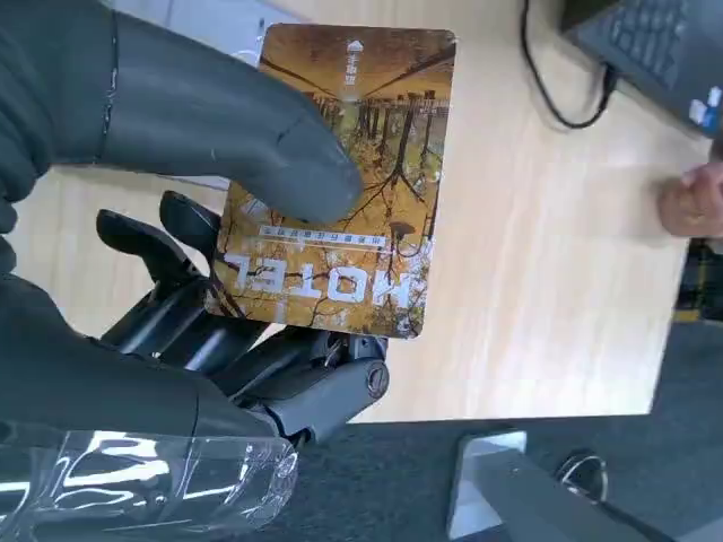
Question: Please verify whether the lens is less than 20 inches from the spot at pixel x=519, y=276.
Answer: yes

Question: Please verify whether the lens is less than 3.5 inches from the spot at pixel x=85, y=192.
Answer: no

Question: Please verify whether the lens is less than 7 inches from the spot at pixel x=479, y=191.
Answer: no

Question: Please verify whether the lens is less than 20 inches from the spot at pixel x=497, y=210.
Answer: yes

Question: Please verify whether the lens is less than 2 inches from the spot at pixel x=330, y=277.
Answer: no

Question: Please verify whether the lens is less than 57 inches from the spot at pixel x=691, y=290.
Answer: no

Question: Estimate the camera's range to the spot at pixel x=595, y=173. (in inches) Digits only.
Answer: 16.8

Question: How far is the spot at pixel x=85, y=192 from the spot at pixel x=479, y=191 in inches? Digits only.
Answer: 9.9

